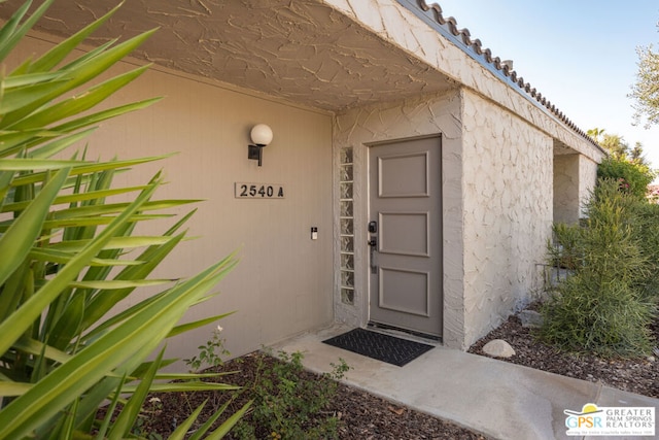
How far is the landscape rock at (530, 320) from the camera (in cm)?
435.5
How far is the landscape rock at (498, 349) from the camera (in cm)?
360.0
